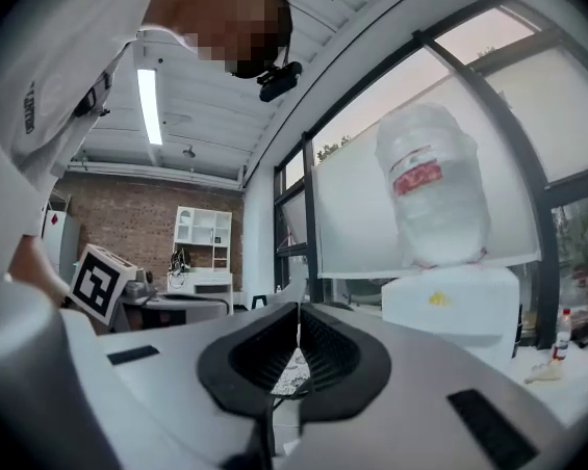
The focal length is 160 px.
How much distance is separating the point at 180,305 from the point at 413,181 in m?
0.493

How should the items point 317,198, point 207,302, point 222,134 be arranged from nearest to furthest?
point 207,302 < point 317,198 < point 222,134

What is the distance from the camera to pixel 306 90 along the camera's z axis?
1.322 metres

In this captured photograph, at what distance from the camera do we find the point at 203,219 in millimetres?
2695

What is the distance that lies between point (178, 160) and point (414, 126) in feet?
11.942

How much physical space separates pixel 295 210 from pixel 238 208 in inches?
65.83

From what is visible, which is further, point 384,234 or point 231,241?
point 231,241

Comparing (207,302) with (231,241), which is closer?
(207,302)

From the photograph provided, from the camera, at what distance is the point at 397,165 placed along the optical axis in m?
0.355

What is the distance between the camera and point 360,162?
1.182 metres

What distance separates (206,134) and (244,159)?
0.868m

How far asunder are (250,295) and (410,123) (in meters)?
2.805

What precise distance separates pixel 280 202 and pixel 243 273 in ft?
5.386

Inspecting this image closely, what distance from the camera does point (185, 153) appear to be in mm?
1895

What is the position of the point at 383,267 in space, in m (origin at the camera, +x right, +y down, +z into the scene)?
(0.622, 0.234, 0.993)

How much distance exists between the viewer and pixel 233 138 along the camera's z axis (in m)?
2.240

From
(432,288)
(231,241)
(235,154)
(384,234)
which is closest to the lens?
(432,288)

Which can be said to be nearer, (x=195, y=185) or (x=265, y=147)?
(x=265, y=147)

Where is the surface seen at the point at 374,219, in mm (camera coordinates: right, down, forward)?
(590, -109, 1073)

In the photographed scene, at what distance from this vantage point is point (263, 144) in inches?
87.85

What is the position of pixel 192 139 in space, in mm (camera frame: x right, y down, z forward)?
(-1700, -1543, 2097)

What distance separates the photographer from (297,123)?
1731mm

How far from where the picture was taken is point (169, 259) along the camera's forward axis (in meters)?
2.455
